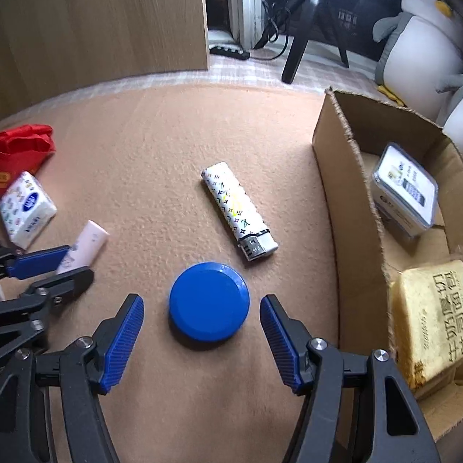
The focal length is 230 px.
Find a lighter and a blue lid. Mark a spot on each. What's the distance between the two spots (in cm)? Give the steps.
Lighter: pixel (238, 215), depth ≈ 15.8 cm
Blue lid: pixel (209, 306), depth ≈ 13.3 cm
Offset across the image ≈ 6.1 cm
Depth offset = 15.8 − 13.3 = 2.5 cm
Total distance = √(offset across the image² + depth offset²) = √(6.1² + 2.5²) = 6.6 cm
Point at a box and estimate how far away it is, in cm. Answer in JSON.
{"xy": [343, 190], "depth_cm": 12.9}
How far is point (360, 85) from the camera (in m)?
0.237
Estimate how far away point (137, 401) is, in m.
0.126
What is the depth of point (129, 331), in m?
0.094
